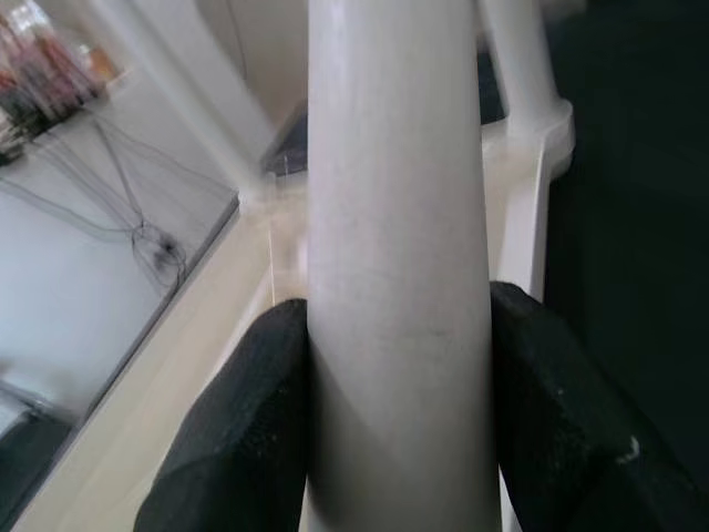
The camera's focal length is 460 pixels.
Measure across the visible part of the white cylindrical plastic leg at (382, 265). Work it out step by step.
Real size: about 3.0 cm
Edge pixels: (309, 266), (486, 265)
Size in the image = sqrt((486 - 309)^2 + (266 - 265)^2) = 177 px
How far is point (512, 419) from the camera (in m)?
0.07
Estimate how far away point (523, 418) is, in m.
0.07
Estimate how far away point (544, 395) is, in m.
0.06
